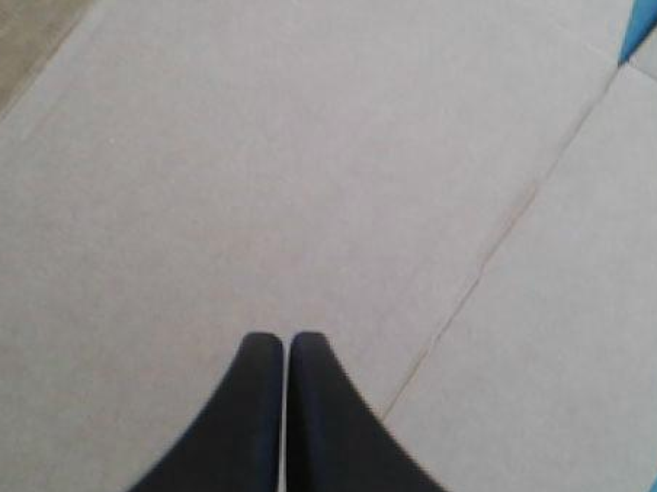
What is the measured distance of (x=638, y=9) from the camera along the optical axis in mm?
299

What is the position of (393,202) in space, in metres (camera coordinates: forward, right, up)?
(0.284, 0.025, 0.017)

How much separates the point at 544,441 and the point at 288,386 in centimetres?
21.0

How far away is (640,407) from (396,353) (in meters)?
0.096

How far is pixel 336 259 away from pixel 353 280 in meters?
0.011

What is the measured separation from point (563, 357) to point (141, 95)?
0.192m

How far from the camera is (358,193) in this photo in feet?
0.926

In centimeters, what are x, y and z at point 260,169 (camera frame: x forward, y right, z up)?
(27.8, -2.6, 3.0)

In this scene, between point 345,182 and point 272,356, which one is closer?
point 272,356

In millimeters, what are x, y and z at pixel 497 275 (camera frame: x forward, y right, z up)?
(288, 66, -11)

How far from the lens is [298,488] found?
9.5 cm

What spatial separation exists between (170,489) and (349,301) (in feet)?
0.677

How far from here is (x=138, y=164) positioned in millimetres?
271

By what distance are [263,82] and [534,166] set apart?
4.43 inches

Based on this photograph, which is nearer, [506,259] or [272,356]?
[272,356]

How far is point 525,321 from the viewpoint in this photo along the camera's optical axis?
28.8cm

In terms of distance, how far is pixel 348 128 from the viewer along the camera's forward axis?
28.3 centimetres

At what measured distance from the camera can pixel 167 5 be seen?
276 mm

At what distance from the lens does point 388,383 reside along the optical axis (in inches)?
11.04

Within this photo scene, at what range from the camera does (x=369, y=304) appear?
0.281 meters
